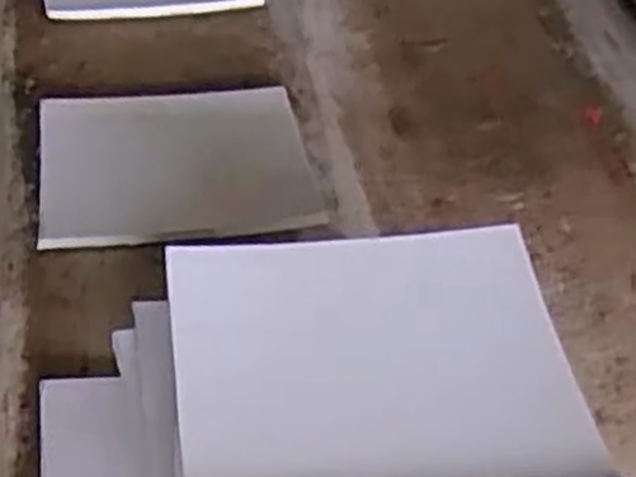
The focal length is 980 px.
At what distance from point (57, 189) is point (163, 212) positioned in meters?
0.109

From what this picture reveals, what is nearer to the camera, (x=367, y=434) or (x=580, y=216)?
(x=367, y=434)

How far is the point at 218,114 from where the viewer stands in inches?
39.73

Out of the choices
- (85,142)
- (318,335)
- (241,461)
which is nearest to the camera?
(241,461)

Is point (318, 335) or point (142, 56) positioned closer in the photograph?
point (318, 335)

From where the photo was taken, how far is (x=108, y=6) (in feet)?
3.635

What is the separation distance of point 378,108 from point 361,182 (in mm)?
92

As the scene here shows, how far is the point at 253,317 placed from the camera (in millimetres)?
687

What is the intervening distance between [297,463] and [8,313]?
35.0 cm

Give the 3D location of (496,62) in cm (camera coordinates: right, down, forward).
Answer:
(19.6, -19.3, 112.9)

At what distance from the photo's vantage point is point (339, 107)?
3.410 feet

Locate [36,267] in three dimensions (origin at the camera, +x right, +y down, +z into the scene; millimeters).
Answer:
(-255, 25, 867)

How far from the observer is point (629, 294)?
36.13 inches

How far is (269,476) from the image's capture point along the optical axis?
0.598 meters

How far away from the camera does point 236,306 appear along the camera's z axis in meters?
0.688

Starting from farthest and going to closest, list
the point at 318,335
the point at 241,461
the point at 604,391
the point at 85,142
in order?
the point at 85,142, the point at 604,391, the point at 318,335, the point at 241,461

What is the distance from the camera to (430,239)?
0.749 metres

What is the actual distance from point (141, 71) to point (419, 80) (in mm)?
301

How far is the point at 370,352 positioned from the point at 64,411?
0.259m

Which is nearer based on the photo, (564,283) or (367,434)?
(367,434)

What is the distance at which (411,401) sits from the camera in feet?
2.177

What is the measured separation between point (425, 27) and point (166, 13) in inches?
11.61

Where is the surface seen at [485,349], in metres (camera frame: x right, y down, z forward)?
(0.116, 0.078, 0.691)
